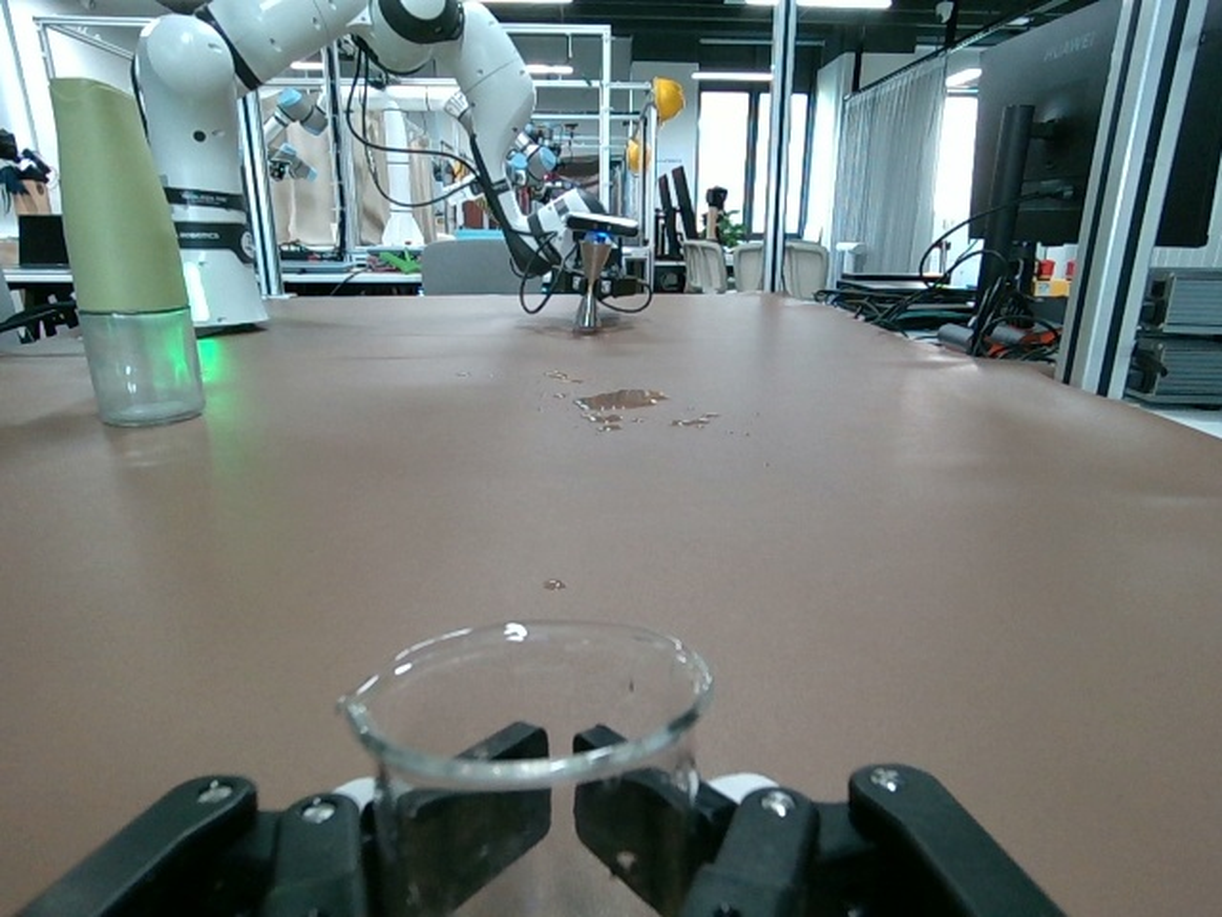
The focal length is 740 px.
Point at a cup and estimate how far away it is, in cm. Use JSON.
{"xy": [527, 744], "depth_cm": 13.9}
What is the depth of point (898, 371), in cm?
78.2
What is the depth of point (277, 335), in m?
1.058
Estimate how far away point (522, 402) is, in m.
0.637
